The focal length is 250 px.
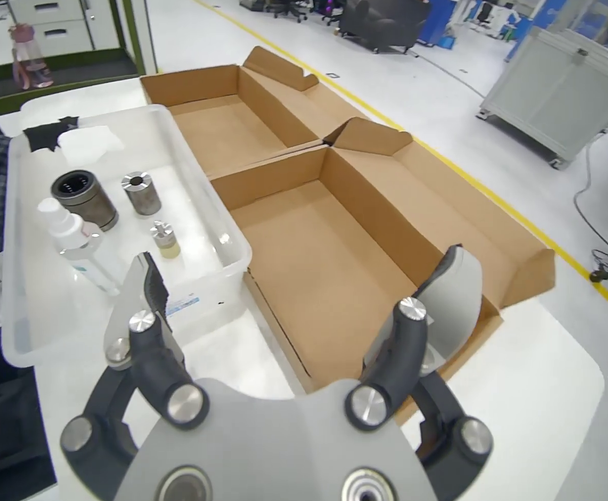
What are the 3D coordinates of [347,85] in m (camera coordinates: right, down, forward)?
(0.431, -1.648, 2.328)

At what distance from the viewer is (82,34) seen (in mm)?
1227

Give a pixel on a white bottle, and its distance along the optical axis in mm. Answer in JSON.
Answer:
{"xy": [76, 243], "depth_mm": 198}

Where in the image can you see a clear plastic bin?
(236, 243)

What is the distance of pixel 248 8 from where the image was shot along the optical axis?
11.414 feet

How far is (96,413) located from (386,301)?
32.0 cm

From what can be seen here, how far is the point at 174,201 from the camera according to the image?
0.365 m

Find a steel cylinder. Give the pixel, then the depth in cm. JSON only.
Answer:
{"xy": [140, 192], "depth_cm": 30.7}

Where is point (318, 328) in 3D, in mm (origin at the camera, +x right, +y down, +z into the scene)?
(15, 94, 302)

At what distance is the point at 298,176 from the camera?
1.325ft

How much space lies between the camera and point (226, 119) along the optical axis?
1.615 ft

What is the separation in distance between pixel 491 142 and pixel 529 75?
734mm

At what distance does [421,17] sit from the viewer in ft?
10.516

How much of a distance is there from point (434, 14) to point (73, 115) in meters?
5.538

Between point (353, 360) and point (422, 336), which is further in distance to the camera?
point (353, 360)

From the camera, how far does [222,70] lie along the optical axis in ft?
1.611

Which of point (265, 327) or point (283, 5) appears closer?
point (265, 327)

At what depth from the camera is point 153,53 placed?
1543mm

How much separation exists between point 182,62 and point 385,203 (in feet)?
8.360

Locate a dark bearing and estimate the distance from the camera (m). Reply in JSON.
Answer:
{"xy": [85, 196], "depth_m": 0.266}

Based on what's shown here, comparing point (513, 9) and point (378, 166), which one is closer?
point (378, 166)
